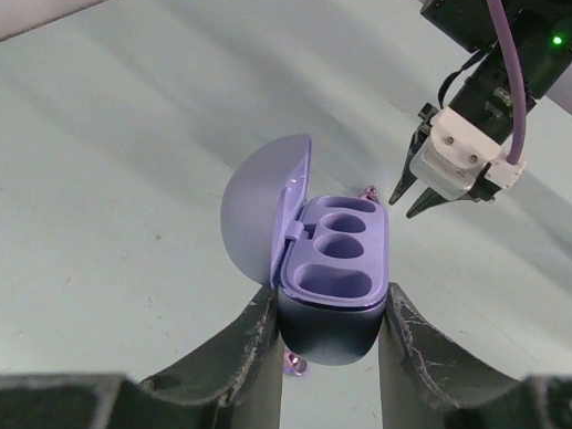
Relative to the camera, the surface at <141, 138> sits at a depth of 0.472 metres.
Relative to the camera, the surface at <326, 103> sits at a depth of 0.566 metres.
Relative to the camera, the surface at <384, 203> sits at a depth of 0.505 metres.
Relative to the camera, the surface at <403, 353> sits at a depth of 0.088 metres.
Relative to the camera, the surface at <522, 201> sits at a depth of 0.567 metres.
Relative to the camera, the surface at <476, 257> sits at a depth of 0.498 metres.
